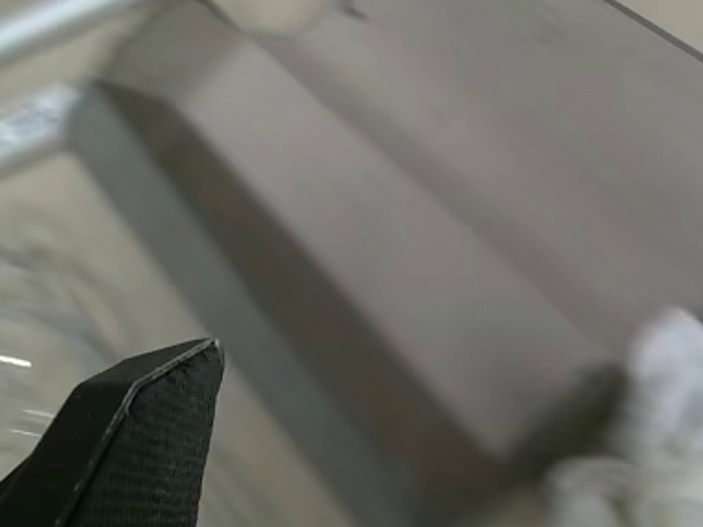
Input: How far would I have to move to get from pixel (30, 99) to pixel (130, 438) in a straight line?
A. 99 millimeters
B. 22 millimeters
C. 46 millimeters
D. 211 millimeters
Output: D
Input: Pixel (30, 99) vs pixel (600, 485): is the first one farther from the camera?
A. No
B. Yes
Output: B
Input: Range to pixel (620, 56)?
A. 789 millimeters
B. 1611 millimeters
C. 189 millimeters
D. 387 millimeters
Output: C
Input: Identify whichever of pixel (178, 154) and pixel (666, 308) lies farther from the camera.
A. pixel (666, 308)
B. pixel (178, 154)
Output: B
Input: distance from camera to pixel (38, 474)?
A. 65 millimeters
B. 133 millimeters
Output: A
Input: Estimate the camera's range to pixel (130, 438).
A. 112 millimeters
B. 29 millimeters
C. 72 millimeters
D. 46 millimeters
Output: C
